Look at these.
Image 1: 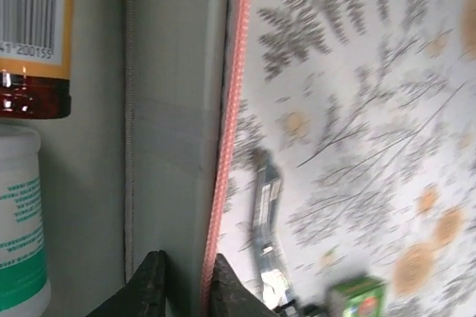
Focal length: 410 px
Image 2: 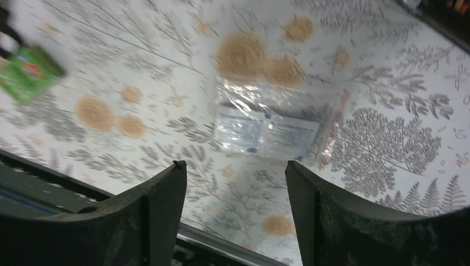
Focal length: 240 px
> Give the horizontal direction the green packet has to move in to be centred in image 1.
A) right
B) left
B) left
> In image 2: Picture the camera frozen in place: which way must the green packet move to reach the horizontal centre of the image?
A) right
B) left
A) right
